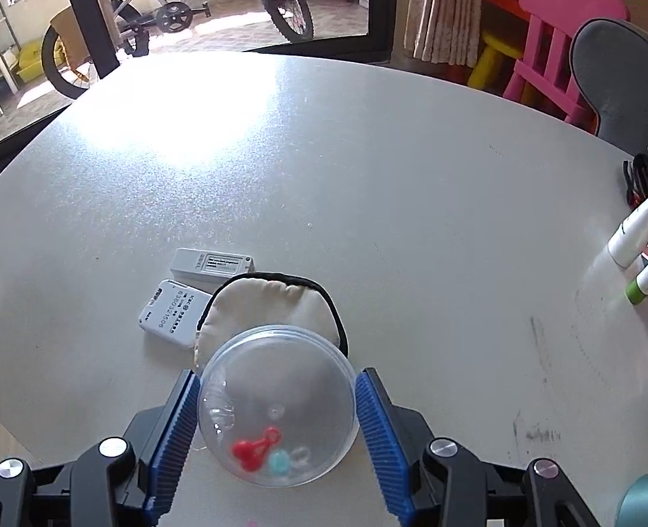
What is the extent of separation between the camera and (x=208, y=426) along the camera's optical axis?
117mm

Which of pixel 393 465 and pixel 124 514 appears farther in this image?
pixel 393 465

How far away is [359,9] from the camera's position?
1872 mm

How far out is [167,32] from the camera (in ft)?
3.947

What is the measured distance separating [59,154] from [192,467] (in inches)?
15.86

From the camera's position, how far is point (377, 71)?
0.421 metres

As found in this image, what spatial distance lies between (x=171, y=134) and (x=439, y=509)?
39.2 cm

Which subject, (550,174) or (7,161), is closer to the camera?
(550,174)

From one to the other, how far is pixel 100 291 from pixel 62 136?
0.301 m

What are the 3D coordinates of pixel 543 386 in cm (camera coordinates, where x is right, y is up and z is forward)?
(14.6, -7.5, 19.6)

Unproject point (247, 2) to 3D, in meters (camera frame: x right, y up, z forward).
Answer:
(-0.469, 1.896, 2.083)

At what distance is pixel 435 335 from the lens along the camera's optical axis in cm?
21.8

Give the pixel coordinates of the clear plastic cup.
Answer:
(279, 406)

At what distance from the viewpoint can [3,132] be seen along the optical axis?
1313 mm

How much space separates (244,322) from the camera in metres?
0.199

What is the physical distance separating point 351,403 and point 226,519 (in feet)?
0.359

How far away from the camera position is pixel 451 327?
0.221 metres
